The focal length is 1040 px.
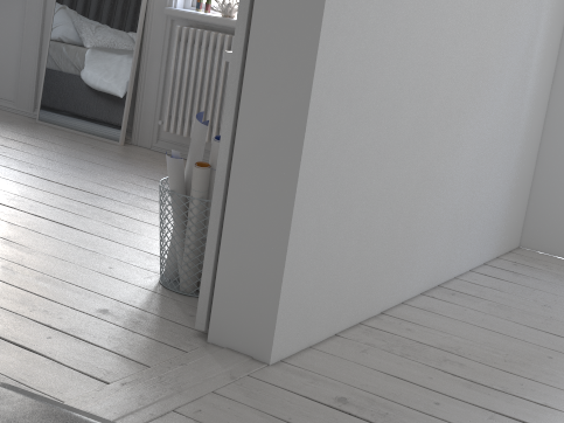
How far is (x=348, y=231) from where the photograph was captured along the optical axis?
10.7 feet

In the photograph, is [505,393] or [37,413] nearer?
[37,413]

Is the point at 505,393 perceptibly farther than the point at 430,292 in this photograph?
No

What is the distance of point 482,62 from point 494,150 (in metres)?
0.50

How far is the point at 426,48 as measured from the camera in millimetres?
3448

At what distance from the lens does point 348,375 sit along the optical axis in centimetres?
304

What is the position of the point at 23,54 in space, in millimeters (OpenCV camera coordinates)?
(-1610, -980, 6424)

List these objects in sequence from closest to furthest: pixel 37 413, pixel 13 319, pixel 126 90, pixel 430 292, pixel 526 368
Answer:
pixel 37 413
pixel 13 319
pixel 526 368
pixel 430 292
pixel 126 90

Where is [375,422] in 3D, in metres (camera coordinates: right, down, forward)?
(0.25, 0.56, 2.74)

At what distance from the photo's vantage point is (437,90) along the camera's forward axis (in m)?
3.62

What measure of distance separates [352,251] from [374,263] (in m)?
0.20

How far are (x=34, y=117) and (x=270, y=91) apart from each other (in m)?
3.83

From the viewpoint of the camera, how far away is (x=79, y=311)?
323 cm

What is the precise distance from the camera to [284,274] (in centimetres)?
296

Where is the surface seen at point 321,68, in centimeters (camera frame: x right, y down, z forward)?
(11, -40, 286)

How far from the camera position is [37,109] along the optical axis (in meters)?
6.44

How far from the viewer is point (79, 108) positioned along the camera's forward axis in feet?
20.1

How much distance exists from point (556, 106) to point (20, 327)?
2.82 metres

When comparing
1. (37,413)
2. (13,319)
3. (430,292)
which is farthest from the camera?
(430,292)

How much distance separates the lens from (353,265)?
336 centimetres

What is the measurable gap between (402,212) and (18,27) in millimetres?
3701

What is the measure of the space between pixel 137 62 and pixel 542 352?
131 inches

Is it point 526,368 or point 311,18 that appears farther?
point 526,368
